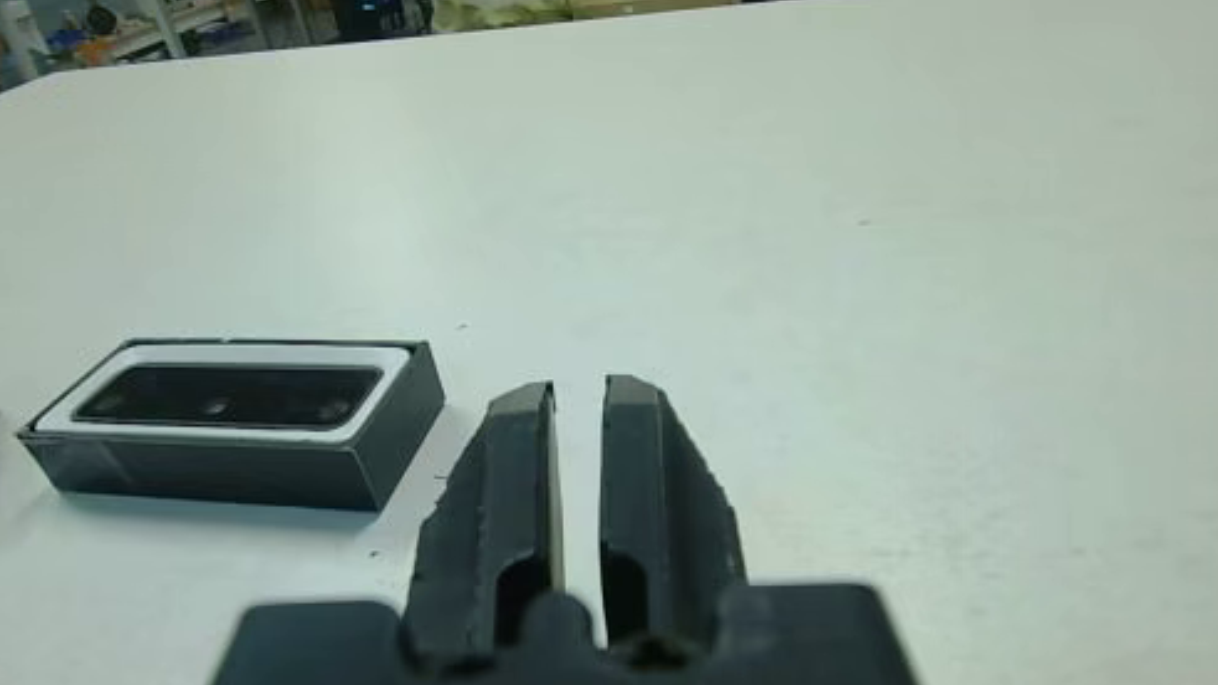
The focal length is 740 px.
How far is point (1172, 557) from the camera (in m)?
0.144
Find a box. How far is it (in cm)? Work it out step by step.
Location: (160, 423)
Edge pixels: (33, 418), (428, 427)
Size in pixels = √((428 - 33)² + (427 - 418)²) = 395 px
Actual size ≈ 10.7 cm
Depth = focal length × actual size / size in pixels = 740 × 10.7 / 395 = 20.0 cm
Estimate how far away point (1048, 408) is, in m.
0.181
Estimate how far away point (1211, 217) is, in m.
0.240
